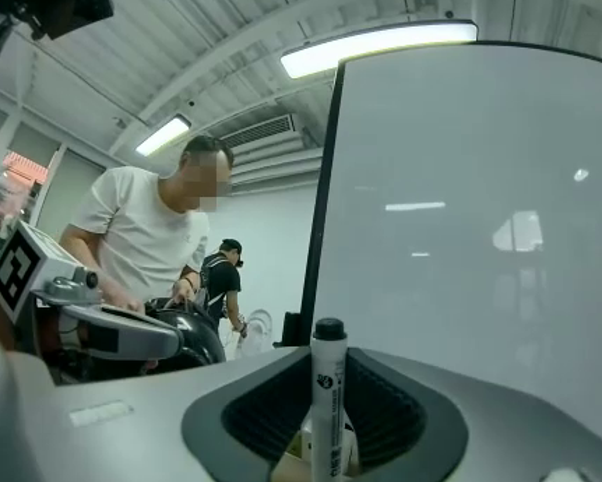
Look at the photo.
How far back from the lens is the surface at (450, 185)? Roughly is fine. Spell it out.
twenty-three centimetres

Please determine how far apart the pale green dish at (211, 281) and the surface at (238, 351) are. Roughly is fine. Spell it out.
not in view

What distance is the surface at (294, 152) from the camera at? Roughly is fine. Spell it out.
two hundred thirty-eight centimetres

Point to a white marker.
(327, 429)

